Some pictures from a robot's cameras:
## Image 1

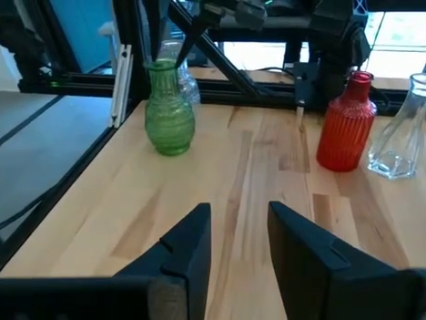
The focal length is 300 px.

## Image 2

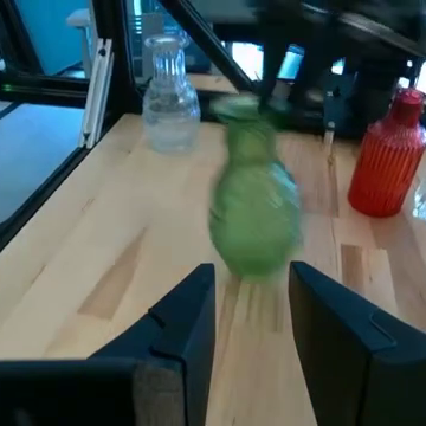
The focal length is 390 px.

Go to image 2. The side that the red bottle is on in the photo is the right.
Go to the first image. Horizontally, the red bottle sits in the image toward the right.
